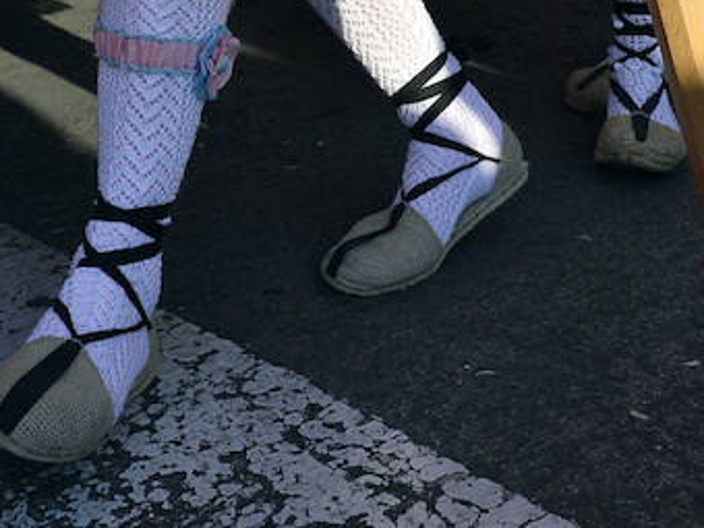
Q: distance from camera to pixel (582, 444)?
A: ~127.4 cm.
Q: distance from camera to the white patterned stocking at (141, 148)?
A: ~134.5 cm.
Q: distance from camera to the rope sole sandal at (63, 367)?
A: ~131.8 cm.
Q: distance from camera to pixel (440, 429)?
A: ~131.1 cm.
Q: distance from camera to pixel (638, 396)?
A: ~132.5 cm.
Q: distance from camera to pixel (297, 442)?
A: ~131.6 cm.
